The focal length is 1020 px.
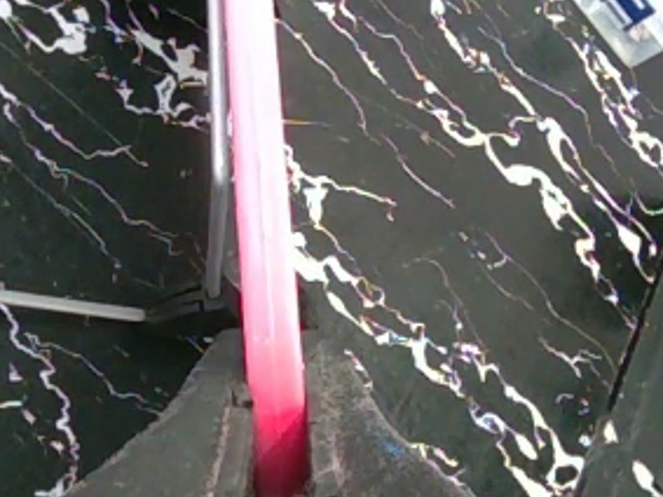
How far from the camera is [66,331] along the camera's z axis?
0.37 meters

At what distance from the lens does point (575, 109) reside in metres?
0.60

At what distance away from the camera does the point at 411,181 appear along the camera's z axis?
1.648ft

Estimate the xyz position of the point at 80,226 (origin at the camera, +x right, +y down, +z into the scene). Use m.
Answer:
(-0.097, -0.009, 0.388)

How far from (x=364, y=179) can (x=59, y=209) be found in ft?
0.51

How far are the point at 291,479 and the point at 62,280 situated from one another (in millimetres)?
281

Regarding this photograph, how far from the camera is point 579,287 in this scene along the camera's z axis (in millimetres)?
550

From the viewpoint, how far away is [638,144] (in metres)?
0.63

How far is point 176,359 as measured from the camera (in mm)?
393

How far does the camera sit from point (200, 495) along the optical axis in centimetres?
8.5

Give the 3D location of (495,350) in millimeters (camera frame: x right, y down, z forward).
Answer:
(79, 49, 497)

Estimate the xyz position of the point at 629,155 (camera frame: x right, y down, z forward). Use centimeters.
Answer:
(18.0, -5.6, 62.0)

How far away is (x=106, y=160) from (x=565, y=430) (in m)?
0.26

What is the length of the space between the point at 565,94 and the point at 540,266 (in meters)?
0.12

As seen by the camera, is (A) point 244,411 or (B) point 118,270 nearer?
(A) point 244,411

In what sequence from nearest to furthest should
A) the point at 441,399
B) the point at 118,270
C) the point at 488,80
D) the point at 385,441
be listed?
the point at 385,441 < the point at 118,270 < the point at 441,399 < the point at 488,80

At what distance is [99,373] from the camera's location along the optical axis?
37.3cm

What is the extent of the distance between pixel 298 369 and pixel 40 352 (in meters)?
0.27

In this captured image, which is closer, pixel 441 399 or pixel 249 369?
pixel 249 369

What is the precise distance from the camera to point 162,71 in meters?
0.44

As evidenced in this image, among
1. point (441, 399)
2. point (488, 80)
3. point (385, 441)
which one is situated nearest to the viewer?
point (385, 441)

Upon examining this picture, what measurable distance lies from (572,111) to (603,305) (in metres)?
0.12

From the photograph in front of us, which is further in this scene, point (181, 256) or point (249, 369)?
point (181, 256)
